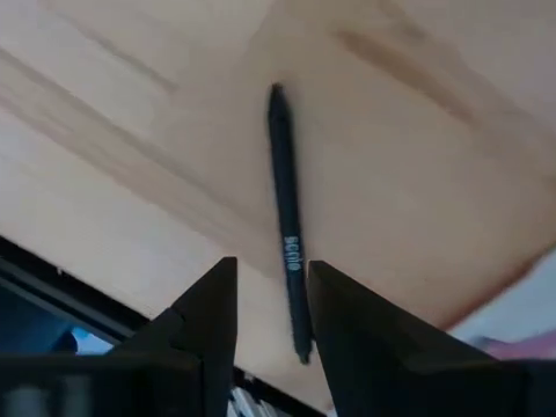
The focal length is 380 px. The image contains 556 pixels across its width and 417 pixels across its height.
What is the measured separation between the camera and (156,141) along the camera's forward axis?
6.33 inches

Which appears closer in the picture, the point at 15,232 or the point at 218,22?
the point at 218,22

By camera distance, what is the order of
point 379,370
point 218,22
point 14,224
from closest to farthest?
point 379,370
point 218,22
point 14,224

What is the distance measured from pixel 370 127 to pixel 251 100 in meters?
0.049

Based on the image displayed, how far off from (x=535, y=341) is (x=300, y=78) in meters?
0.156

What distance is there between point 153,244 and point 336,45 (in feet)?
0.417

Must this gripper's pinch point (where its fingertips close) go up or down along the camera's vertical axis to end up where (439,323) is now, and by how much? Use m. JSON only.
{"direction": "down", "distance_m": 0.043}

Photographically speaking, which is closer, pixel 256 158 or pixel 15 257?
pixel 256 158

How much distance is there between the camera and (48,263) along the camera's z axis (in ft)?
0.664

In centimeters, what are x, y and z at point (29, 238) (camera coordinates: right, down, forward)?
(-13.6, 1.6, 19.3)

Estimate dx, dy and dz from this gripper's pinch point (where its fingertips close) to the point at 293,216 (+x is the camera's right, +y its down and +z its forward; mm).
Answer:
(7, -15, 61)

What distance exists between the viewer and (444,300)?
200 millimetres

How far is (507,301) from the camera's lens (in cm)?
18.3

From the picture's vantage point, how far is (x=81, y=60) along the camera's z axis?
0.144 metres

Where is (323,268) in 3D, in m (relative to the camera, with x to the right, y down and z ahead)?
(0.011, 0.015, 0.096)

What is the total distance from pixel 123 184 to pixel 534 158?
0.576 ft

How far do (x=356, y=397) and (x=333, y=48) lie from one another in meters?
0.116

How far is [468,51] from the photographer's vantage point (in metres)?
0.139

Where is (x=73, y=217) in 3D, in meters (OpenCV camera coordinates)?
(-0.105, 0.004, 0.184)

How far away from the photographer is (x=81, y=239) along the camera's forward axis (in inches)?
7.54

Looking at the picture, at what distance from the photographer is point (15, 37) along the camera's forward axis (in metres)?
0.140

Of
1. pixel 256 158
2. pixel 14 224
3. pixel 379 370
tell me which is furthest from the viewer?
pixel 14 224

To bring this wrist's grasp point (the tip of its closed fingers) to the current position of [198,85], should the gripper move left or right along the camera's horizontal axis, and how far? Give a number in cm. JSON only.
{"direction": "left", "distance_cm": 3.1}

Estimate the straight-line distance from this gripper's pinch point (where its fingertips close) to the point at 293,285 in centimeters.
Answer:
8.4

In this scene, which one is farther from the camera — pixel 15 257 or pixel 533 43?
pixel 15 257

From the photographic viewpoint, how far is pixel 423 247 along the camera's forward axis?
18.3cm
